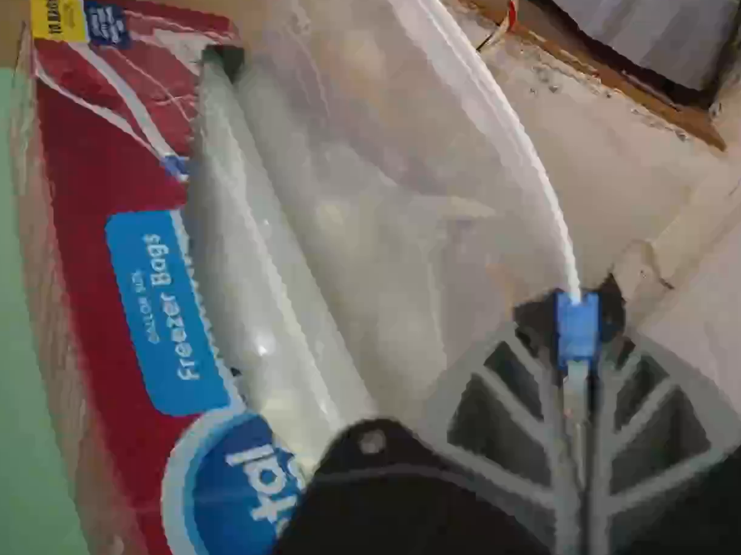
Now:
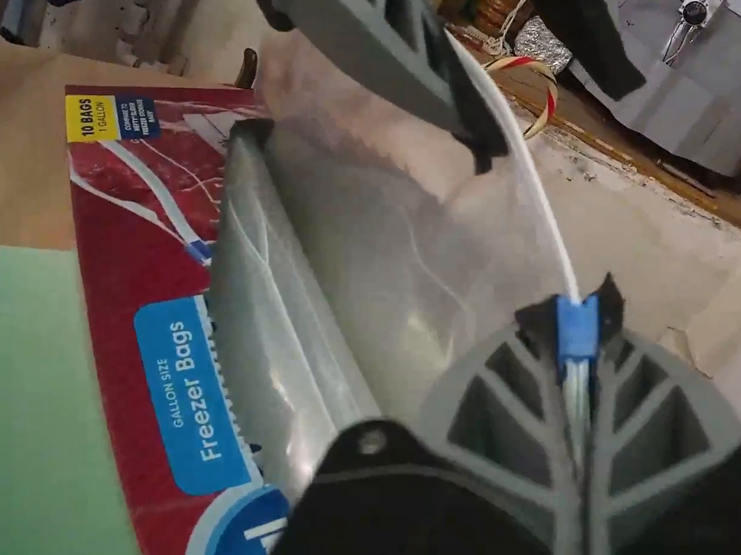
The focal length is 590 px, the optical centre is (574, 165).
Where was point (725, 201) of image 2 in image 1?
[691, 114]
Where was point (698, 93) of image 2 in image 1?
[665, 3]
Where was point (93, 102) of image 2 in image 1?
moved
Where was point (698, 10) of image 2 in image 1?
out of view
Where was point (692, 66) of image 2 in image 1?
out of view
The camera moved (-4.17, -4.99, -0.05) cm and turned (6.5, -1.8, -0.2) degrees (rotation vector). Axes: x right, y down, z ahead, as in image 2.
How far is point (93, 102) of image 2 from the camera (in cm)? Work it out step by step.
Match in image 1: it moved, so can't triangulate
Depth by eye ≈ 27.5 cm
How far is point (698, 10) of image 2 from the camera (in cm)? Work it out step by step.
Match in image 1: out of view, so can't triangulate
Depth by eye ≈ 137.1 cm
